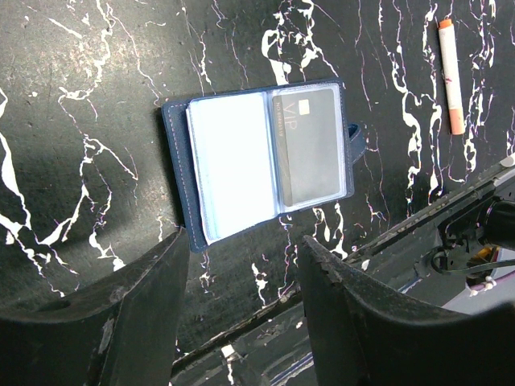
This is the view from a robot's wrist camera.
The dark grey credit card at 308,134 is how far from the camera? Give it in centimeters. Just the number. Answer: 27.2
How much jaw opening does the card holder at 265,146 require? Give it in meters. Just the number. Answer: 0.097
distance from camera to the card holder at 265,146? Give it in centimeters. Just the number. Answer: 25.9
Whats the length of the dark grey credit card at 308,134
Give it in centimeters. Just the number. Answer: 8.6
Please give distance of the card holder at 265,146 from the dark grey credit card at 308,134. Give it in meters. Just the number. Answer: 0.039
